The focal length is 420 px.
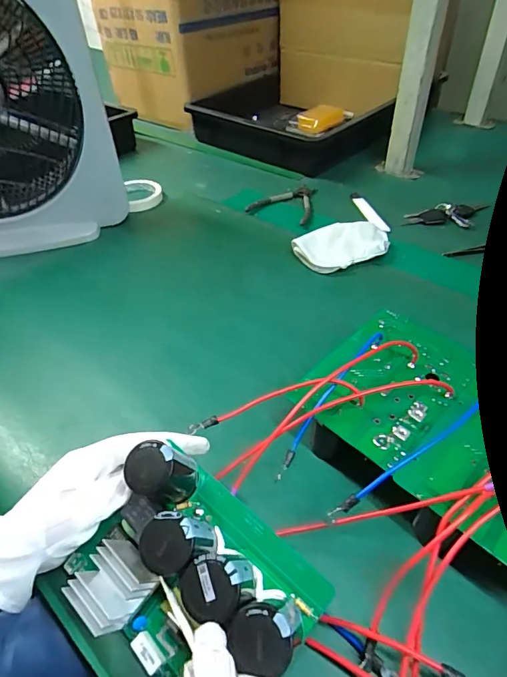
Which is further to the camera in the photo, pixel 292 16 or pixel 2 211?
pixel 292 16

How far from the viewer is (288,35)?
982mm

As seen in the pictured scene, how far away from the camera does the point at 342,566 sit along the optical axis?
31.3 cm

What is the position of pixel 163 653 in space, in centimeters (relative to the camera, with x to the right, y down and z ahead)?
(-5.7, 20.0, 26.8)

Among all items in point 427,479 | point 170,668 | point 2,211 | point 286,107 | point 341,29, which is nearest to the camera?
point 170,668

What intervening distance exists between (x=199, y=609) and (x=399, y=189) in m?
0.77

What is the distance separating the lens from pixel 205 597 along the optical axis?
0.23 m

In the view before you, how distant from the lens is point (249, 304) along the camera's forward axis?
21.16 inches

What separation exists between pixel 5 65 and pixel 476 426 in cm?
74.4

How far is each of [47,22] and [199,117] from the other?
0.41 m

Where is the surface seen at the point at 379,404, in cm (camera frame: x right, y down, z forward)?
(10.6, 5.6, 35.8)

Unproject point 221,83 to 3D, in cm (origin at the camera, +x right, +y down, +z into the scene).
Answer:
(-7.5, -59.4, 98.6)

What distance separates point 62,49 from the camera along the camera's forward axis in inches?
21.28

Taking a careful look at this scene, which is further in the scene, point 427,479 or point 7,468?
point 7,468

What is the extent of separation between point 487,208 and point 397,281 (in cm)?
27.7

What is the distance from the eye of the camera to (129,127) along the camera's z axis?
3.068 ft

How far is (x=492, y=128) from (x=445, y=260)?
0.56 meters

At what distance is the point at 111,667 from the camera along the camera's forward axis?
10.95 inches

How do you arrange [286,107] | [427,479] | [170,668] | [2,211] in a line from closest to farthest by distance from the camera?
[170,668]
[427,479]
[2,211]
[286,107]

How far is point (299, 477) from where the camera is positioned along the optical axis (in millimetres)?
368

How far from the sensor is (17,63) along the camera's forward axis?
588mm

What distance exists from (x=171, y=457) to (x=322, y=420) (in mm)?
134

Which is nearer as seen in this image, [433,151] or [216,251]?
[216,251]
